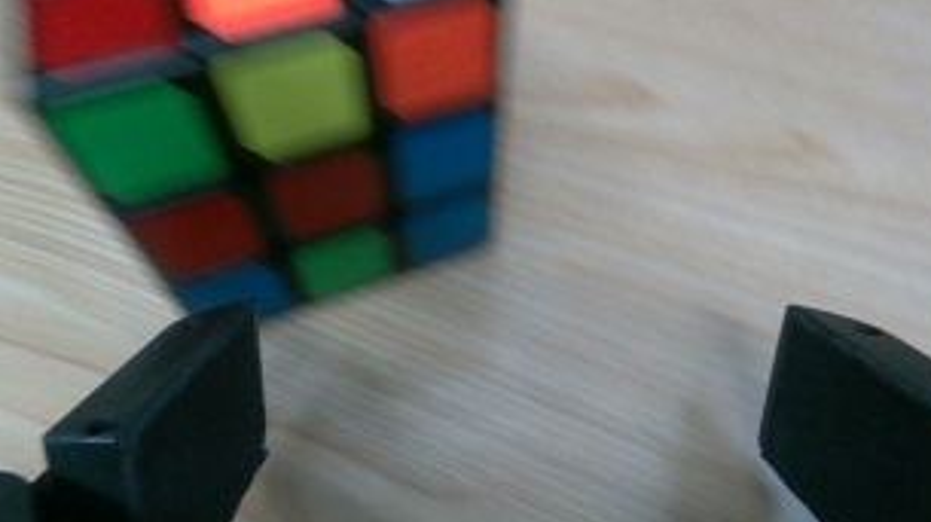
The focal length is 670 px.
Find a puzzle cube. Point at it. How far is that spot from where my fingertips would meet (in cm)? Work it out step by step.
Where the fingertips would meet: pixel (500, 352), depth ≈ 11.2 cm
Puzzle cube: pixel (267, 77), depth ≈ 7.5 cm
Ahead = object depth − fingertip depth = 7.5 − 11.2 = -3.7 cm
Right of the fingertips ≈ -2.9 cm
Down from the fingertips ≈ -3.3 cm
Total distance = √(ahead² + right² + down²) = √((-3.7)² + (-2.9)² + (-3.3)²) = 5.7 cm
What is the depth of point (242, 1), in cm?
7.5
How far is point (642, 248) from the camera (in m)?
0.12
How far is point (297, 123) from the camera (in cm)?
8.2
